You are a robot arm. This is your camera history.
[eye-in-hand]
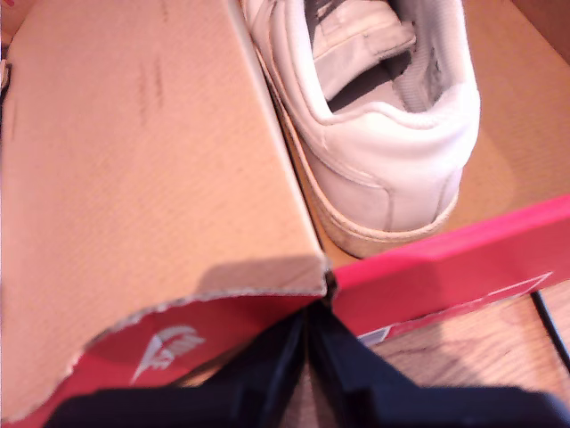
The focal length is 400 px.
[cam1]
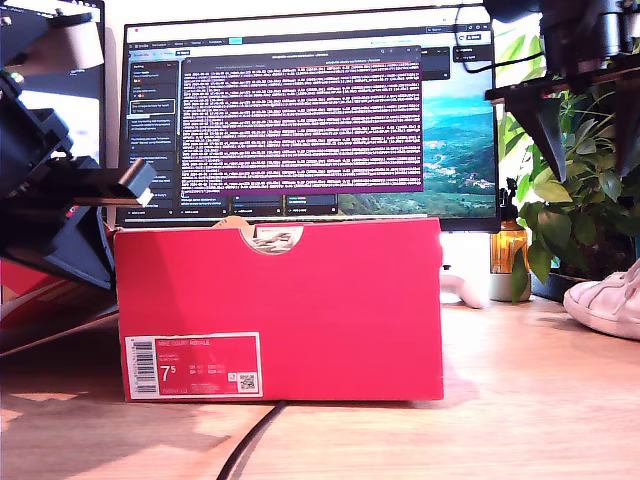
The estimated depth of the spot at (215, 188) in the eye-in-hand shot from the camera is 12.1 cm.
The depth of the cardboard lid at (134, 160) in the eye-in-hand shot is 14.7 cm.
